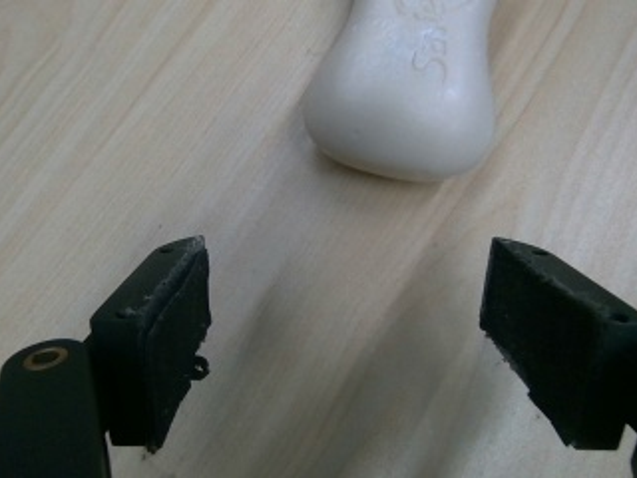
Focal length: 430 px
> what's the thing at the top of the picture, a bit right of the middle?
it looks like a smooth white bar of soap with letters pressed into it.
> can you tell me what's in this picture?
an open black gripper is over a light wood-grain surface, with a smooth white object that looks like a bar of soap just ahead of it.
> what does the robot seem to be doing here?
probably reaching to pick up the white object
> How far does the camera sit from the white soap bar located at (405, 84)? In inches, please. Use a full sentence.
The z-distance from the camera to the white soap bar located at (405, 84) is 4.2 inches.
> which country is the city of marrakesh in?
marrakesh is in morocco.
